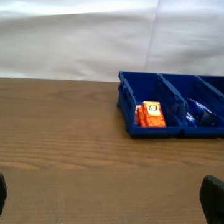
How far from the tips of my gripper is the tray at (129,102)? 30.9 centimetres
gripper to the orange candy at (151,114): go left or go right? right
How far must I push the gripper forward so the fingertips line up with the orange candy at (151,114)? 28.8 centimetres
